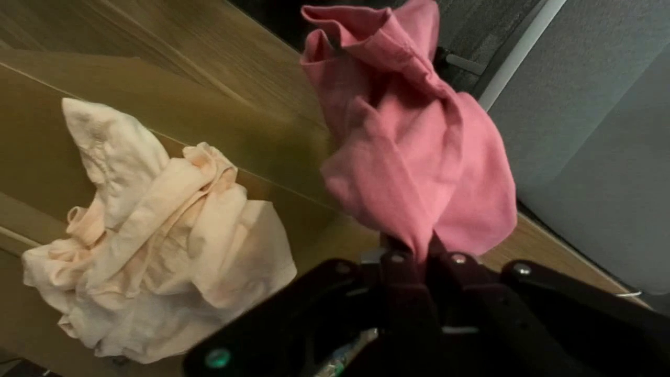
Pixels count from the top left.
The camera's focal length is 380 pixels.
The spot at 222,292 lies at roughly 32.1 centimeters from the camera.
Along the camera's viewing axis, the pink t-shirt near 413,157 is 14.9 centimeters out.
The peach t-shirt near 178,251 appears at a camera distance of 33.1 centimeters.
